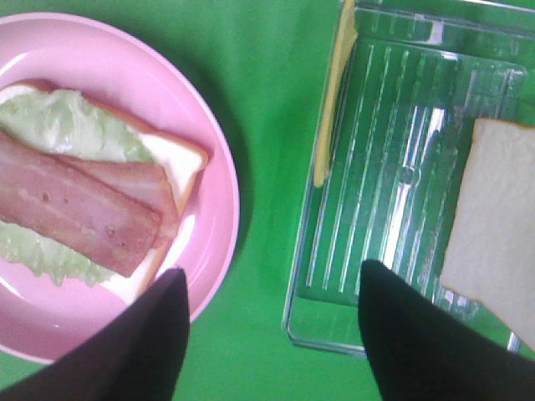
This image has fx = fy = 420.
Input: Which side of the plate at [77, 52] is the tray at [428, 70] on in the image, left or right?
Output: right
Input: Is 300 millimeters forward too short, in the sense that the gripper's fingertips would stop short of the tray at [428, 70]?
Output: No
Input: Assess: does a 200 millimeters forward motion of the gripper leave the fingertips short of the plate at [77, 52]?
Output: No
